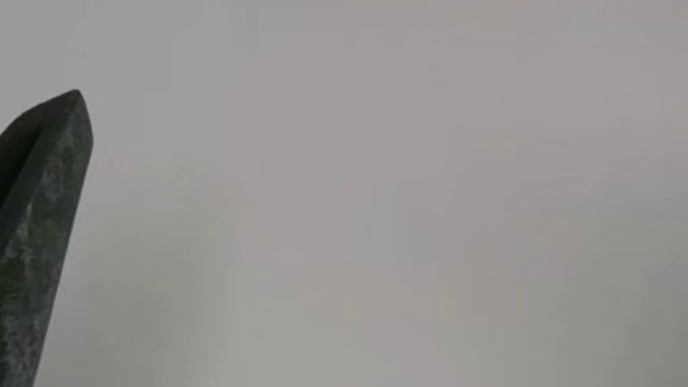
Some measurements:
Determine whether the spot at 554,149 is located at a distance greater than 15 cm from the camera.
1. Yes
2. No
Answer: 1
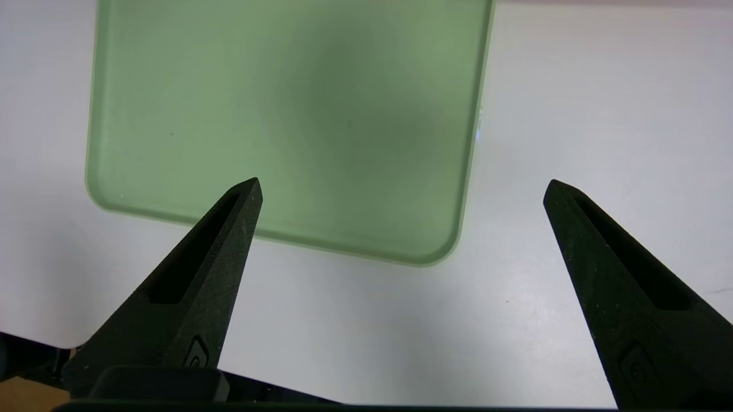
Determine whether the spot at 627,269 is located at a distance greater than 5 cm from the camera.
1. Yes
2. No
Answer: 1
